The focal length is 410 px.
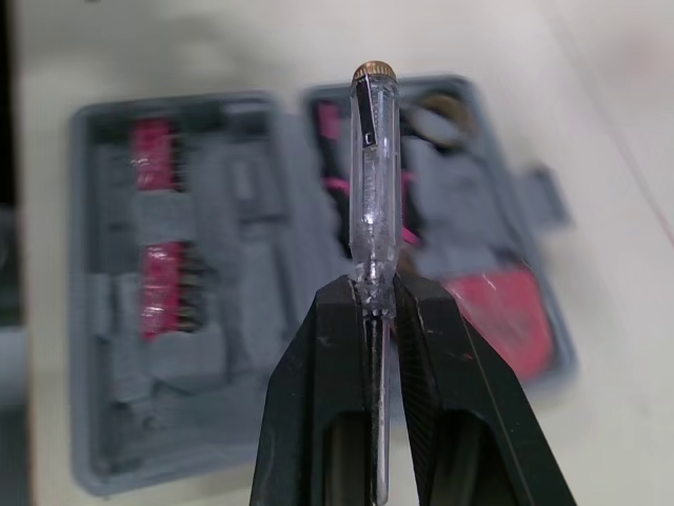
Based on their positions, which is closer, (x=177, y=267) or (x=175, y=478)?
(x=175, y=478)

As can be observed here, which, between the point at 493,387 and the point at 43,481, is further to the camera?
the point at 43,481

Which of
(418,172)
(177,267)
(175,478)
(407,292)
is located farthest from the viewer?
(418,172)

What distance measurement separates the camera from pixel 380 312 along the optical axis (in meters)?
0.093

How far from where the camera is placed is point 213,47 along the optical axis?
0.919 feet

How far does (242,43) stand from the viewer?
284mm

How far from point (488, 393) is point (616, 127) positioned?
33.2cm

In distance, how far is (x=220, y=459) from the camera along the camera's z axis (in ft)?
0.600

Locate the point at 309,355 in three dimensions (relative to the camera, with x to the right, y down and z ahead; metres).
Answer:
(-0.004, 0.017, 0.069)

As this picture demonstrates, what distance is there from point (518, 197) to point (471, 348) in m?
0.203

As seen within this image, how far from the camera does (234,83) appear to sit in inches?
10.68

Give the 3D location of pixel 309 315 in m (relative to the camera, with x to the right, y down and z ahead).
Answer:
(-0.005, 0.012, 0.080)

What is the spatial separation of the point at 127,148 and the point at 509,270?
0.751 feet

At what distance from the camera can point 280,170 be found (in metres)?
0.235

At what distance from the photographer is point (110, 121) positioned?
236mm

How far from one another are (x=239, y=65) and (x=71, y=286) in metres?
0.174

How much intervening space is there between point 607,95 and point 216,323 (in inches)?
13.20

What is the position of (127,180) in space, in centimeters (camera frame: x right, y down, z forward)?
(-11.6, -4.1, 22.8)

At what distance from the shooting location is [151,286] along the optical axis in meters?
0.204

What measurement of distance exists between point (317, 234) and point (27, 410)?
0.164 metres

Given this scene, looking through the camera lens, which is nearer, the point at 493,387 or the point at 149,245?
the point at 493,387

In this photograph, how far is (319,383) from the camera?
0.061 meters

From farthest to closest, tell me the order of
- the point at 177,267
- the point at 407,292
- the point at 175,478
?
the point at 177,267, the point at 175,478, the point at 407,292
